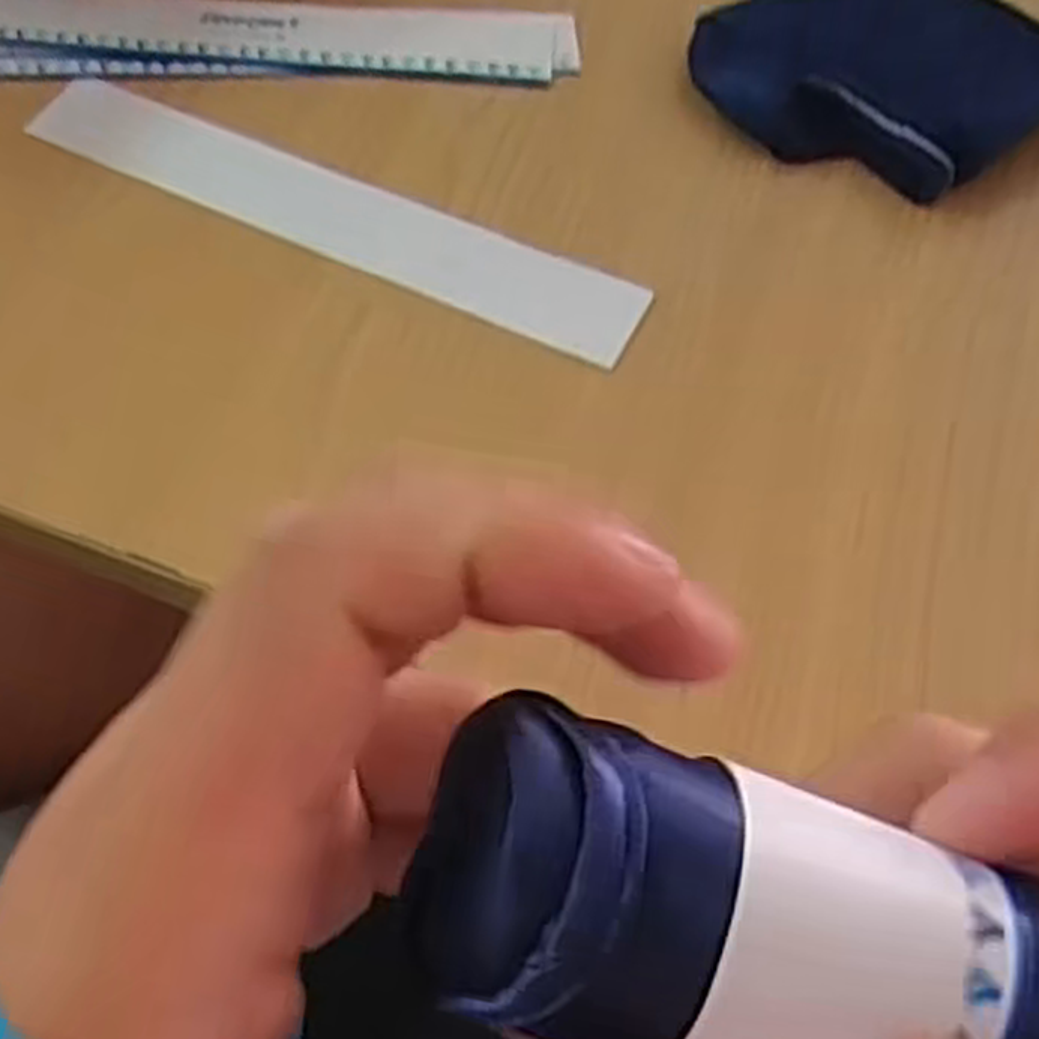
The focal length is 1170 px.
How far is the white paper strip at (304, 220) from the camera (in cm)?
37.8
